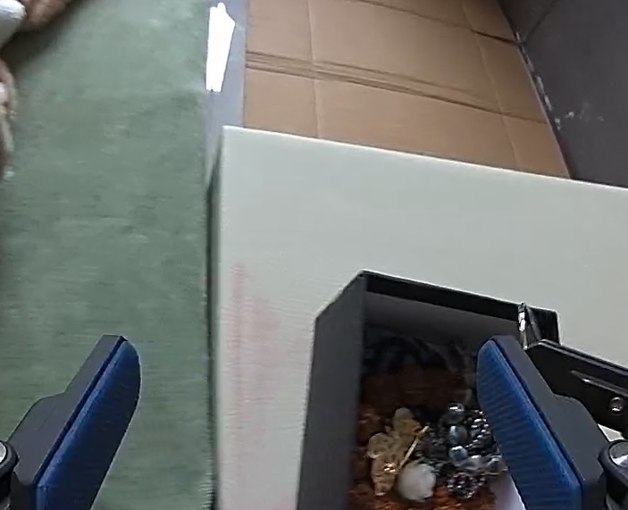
A straight line from the surface at (49, 10) to the surface at (93, 69) would be 5 cm long.
In camera coordinates, the surface at (230, 72) has a depth of 91 cm.
Looking at the surface at (93, 69) and the surface at (375, 39), the one further back is the surface at (375, 39).
Between the surface at (322, 402) and the surface at (254, 195), the nearer to the camera turns out to be the surface at (322, 402).
Along the camera's viewing axis, the surface at (49, 10) is 29 cm out.
